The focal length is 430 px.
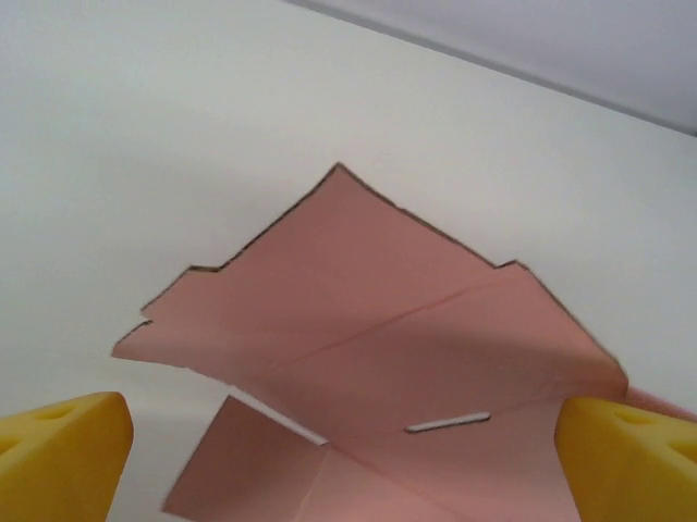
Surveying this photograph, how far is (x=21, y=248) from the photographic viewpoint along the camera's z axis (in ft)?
0.76

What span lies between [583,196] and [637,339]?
0.15 metres

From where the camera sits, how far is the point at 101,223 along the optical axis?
0.25 m

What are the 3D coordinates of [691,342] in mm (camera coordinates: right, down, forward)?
(319, 75, 390)

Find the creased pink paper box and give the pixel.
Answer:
(370, 315)

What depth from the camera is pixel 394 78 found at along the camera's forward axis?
408mm

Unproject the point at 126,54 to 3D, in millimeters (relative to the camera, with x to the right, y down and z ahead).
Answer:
(-161, -153, 313)

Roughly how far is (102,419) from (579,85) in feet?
2.11

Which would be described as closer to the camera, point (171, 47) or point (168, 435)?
point (168, 435)

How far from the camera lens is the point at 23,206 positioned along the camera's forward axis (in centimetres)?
24.2

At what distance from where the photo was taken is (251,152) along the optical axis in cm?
31.3

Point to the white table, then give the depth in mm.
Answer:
(163, 109), 303 mm

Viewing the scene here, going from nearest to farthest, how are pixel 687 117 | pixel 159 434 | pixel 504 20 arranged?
pixel 159 434
pixel 504 20
pixel 687 117

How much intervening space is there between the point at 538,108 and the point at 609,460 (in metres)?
0.48

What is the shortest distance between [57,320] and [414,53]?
39.4 centimetres

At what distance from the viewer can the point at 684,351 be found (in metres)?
0.38

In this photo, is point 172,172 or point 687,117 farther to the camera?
point 687,117

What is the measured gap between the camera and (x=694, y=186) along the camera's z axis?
20.45 inches

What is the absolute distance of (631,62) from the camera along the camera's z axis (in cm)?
54.5
